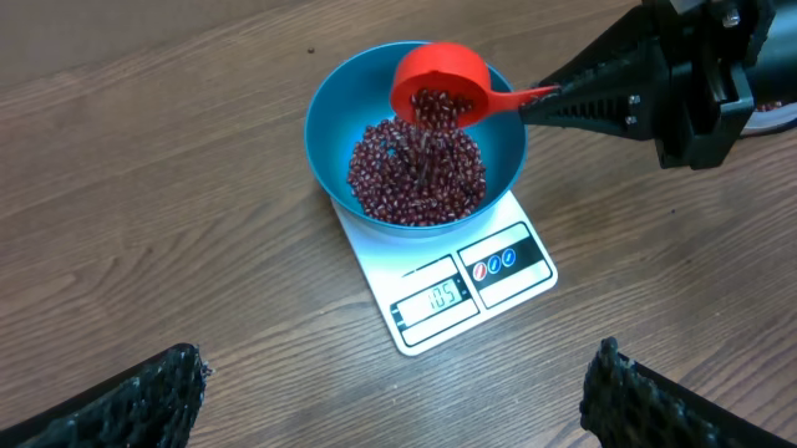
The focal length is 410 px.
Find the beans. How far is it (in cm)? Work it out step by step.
Position in the image: (411, 187)
Edge pixels: (348, 177), (478, 147)
Apparent size = sqrt((478 - 348)^2 + (177 - 147)^2) = 133 px
Real size ≈ 11.7 cm
Depth = focal length * real size / apparent size = 410 * 11.7 / 133 = 36.1 cm
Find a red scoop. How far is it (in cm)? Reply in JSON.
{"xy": [438, 85], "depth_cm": 24.0}
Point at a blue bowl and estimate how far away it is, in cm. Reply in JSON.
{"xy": [331, 148], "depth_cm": 33.8}
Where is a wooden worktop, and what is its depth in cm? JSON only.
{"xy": [187, 286], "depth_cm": 36.0}
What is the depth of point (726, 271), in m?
0.365
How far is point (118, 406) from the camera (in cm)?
6.8
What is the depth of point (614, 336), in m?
0.343
